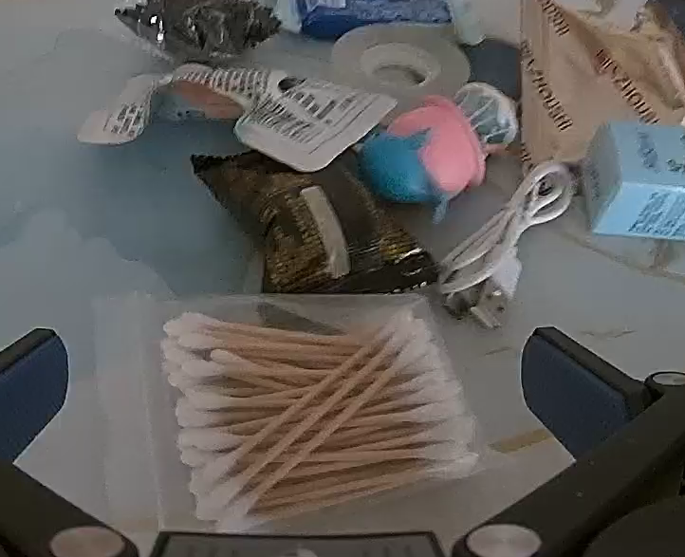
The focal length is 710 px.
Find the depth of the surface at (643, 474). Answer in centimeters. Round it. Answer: 8
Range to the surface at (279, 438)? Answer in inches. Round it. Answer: 7
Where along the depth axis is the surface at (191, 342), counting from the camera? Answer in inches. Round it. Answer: 7
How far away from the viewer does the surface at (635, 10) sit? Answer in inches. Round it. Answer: 14
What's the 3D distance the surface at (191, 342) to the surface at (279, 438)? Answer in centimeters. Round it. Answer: 4
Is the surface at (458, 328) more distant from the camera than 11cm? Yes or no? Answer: Yes
